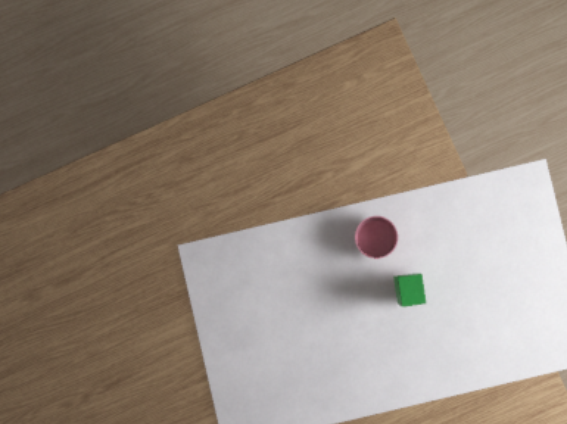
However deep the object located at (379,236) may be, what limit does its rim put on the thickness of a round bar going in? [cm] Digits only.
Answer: 6.1
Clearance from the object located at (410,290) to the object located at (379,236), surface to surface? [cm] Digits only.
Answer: 3.3
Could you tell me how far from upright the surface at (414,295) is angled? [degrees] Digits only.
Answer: 90
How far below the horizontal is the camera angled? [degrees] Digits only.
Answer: 83
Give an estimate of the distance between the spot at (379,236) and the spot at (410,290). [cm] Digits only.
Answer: 13.0
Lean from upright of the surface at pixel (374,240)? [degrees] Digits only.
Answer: 90
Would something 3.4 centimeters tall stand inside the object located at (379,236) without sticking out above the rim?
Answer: yes
